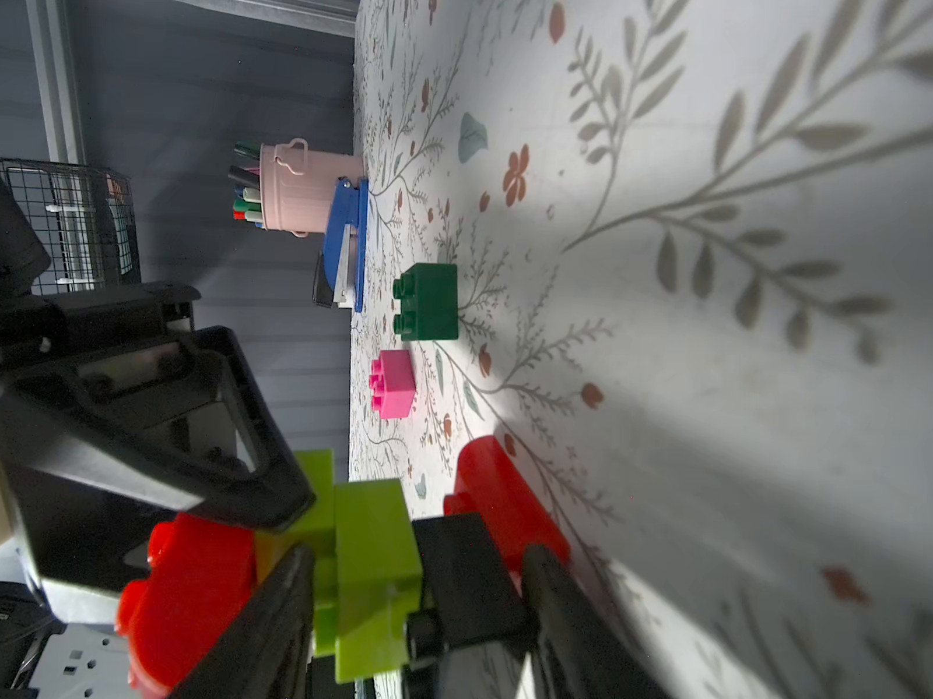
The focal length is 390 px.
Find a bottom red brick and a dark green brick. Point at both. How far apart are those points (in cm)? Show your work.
Bottom red brick: pixel (507, 502), depth ≈ 10.8 cm
Dark green brick: pixel (428, 300), depth ≈ 16.7 cm
Offset across the image ≈ 6.2 cm
Depth offset = 16.7 − 10.8 = 5.9 cm
Straight-line distance = √(offset across the image² + depth offset²) = √(6.2² + 5.9²) = 8.6 cm
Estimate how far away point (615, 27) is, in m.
0.08
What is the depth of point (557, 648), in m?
0.07
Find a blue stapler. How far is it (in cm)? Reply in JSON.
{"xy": [347, 248], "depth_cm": 42.8}
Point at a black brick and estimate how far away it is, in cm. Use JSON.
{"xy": [465, 575], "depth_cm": 8.6}
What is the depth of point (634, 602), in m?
0.08
